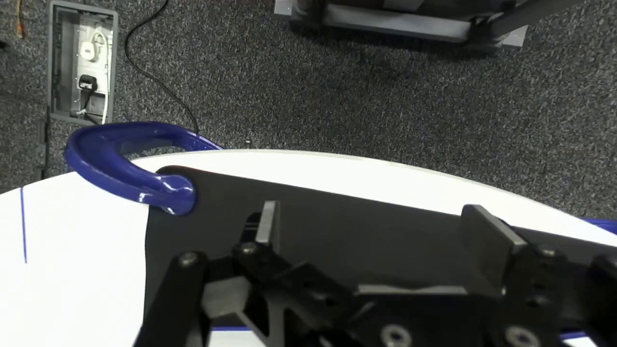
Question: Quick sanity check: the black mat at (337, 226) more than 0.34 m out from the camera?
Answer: No.

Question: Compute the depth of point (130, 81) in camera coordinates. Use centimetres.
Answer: 98.0

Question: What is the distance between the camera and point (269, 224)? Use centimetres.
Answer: 13.5

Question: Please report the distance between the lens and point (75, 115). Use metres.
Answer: 1.041

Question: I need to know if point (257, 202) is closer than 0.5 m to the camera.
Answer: Yes.

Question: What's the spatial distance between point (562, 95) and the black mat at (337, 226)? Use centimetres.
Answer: 94.3

